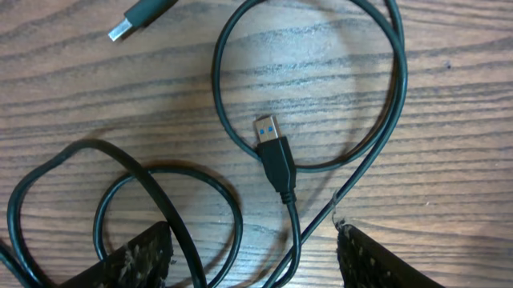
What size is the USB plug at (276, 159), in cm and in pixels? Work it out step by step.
Real span ≈ 5.0 cm
Endpoints: (262, 117), (291, 202)
Span in pixels = √((291 − 262)² + (202 − 117)²) = 90 px
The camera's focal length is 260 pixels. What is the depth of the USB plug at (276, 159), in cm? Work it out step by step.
Depth = focal length × real span ÷ span in pixels = 260 × 5.0 ÷ 90 = 14.4 cm
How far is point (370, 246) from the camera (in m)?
0.074
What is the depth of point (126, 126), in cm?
14.3
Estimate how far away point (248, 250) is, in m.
0.167
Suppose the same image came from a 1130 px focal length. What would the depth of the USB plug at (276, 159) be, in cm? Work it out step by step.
Depth = focal length × real span ÷ span in pixels = 1130 × 5.0 ÷ 90 = 62.8 cm
